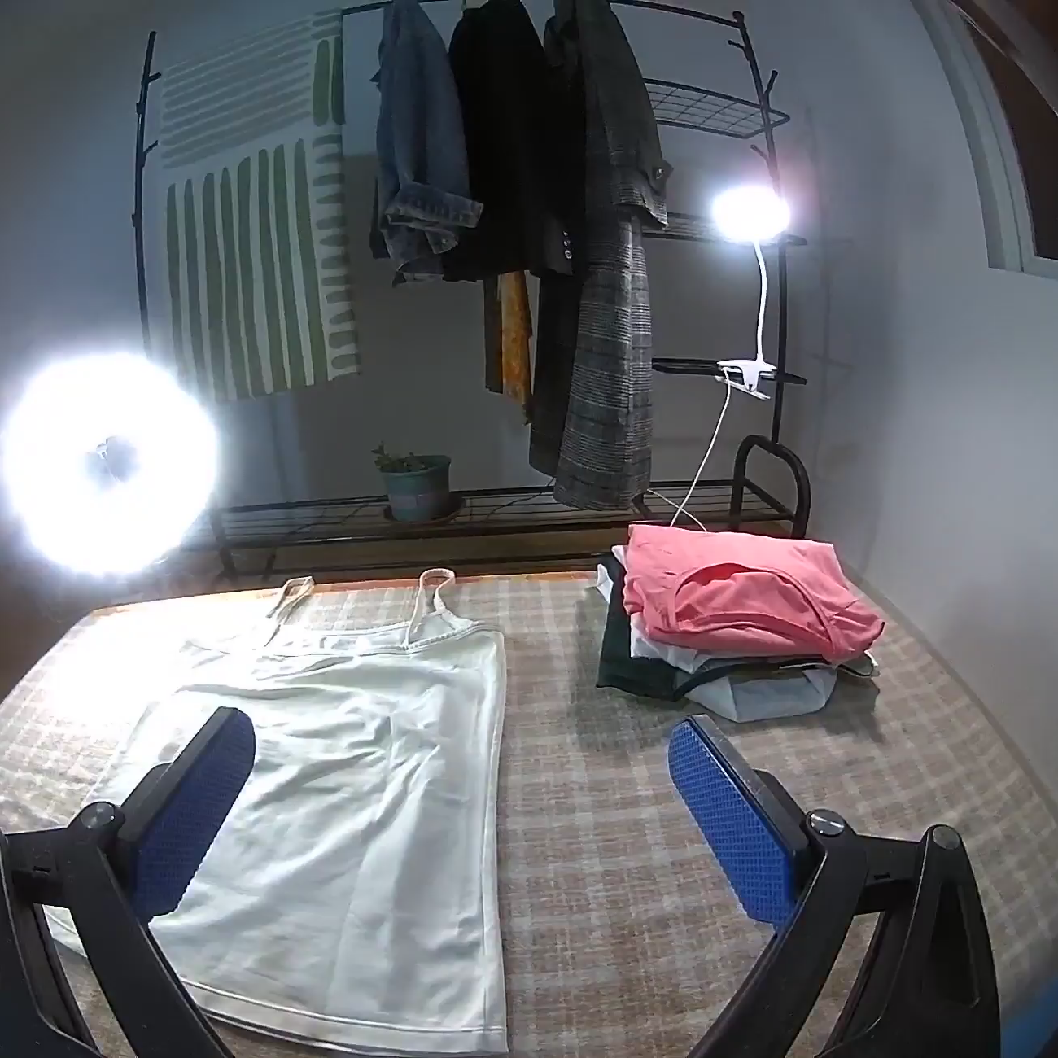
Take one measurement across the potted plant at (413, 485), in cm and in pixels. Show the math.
Actual size ≈ 14.3 cm
Edges: (411, 453), (417, 522)
Size in the image = √((417 - 411)² + (522 - 453)²) = 69 px
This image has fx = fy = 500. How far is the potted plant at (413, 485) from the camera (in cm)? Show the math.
Depth = focal length × actual size / size in the image = 500 × 14.3 / 69 = 103.6 cm
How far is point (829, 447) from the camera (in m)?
1.14
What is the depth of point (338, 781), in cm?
35.4
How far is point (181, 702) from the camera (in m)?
0.45
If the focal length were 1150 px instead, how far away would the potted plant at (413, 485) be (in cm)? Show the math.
Depth = focal length × actual size / size in the image = 1150 × 14.3 / 69 = 238.3 cm
